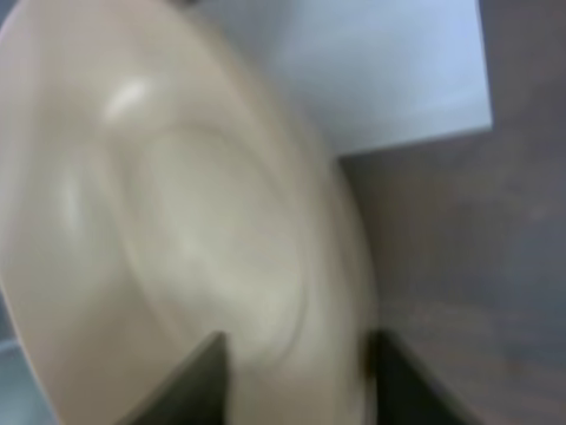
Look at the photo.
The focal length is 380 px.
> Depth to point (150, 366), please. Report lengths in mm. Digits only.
198
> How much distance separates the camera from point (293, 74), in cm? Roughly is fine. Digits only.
14
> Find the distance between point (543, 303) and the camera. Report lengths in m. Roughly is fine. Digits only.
0.11
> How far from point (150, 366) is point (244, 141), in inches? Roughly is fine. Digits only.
5
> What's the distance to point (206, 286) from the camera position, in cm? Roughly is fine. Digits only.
18
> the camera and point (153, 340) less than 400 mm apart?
yes
